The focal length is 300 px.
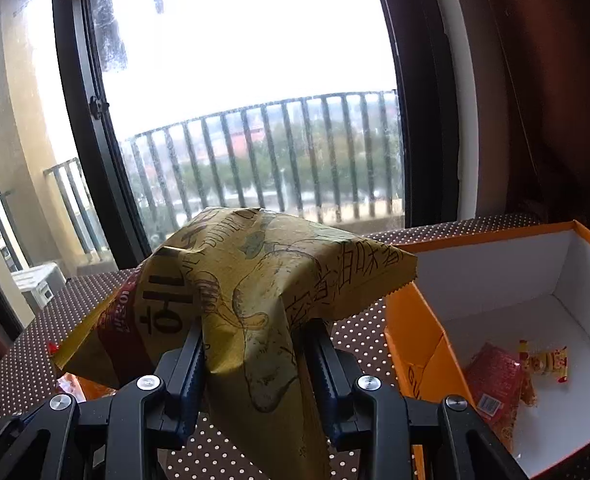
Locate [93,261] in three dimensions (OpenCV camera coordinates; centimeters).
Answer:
(-165.7, 16.6, 208.2)

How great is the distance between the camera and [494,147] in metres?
0.519

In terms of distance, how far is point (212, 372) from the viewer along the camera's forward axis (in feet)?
0.280

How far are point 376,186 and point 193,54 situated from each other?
1.750 feet

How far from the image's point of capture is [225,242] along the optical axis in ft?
0.391

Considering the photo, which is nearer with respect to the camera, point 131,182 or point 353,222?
point 131,182

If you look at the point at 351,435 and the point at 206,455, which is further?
the point at 206,455

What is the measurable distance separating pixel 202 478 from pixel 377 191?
69.7 cm

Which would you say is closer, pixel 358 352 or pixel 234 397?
pixel 234 397

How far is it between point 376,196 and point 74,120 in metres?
0.745

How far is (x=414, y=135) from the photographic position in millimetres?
621

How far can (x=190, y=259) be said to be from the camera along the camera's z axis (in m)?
0.111

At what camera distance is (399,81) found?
22.99 inches

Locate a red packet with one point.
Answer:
[497, 384]

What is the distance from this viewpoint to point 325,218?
2.490 feet

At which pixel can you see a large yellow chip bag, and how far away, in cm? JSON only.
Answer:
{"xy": [260, 278], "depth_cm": 10.3}

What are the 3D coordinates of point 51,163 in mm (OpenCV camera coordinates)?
(-1911, -645, 1757)

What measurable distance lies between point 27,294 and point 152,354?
1.645 metres

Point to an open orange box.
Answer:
(420, 355)

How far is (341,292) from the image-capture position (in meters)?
0.113
